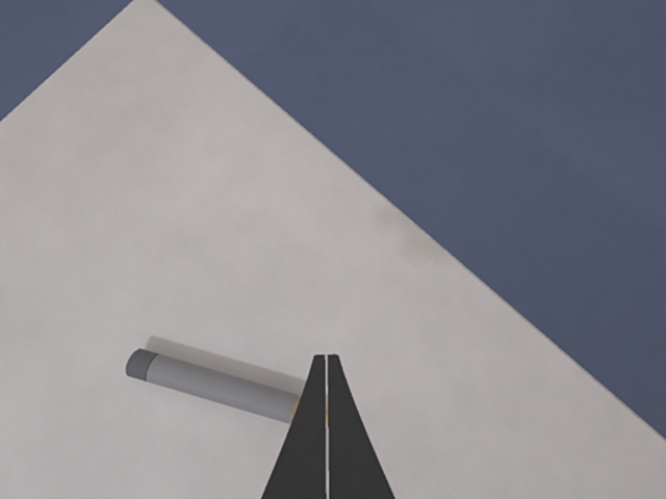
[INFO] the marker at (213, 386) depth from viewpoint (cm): 22
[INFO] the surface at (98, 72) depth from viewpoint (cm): 27
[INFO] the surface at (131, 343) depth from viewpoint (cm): 24
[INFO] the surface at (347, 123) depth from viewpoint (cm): 96
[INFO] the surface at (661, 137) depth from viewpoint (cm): 95
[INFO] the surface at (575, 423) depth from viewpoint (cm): 23
